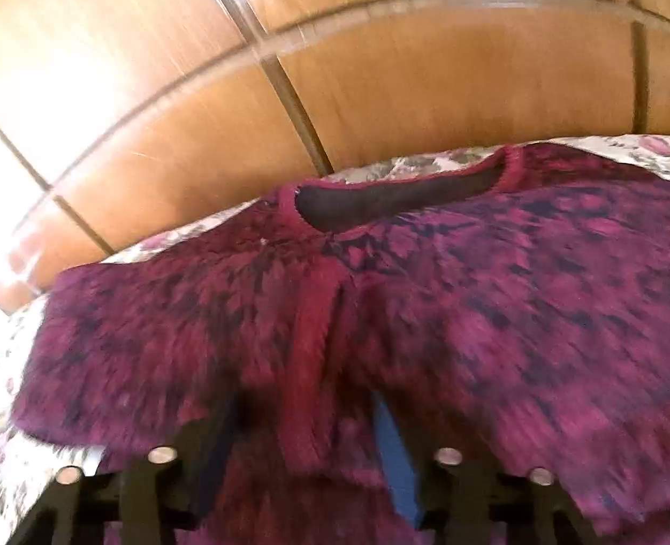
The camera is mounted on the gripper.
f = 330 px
<question>How far would I have to move to get from the point at x=141, y=477 to the point at x=531, y=108 in a straight line, in cm?</question>
<answer>36.1 cm</answer>
<question>Estimate the camera's range to the point at x=495, y=346. Answer in cm.</question>
<answer>11.0 cm</answer>
<question>Looking at this photo, what's the depth of the point at x=532, y=396, in cm?</question>
<answer>9.4 cm</answer>
